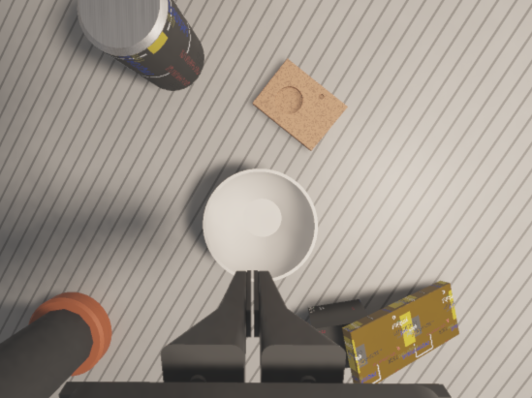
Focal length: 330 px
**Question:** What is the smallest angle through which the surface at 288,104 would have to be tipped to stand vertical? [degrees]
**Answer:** ~90°

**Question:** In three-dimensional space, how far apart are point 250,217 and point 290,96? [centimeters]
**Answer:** ~13.0 cm

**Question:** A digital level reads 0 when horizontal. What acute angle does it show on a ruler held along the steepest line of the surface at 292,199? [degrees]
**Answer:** ~56°

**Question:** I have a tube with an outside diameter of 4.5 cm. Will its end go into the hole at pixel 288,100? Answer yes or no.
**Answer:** No

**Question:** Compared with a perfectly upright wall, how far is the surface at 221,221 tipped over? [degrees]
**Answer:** ~33°

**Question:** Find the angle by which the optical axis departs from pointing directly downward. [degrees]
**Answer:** ~6°

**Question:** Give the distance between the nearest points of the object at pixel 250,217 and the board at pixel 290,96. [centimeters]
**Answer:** ~4.6 cm

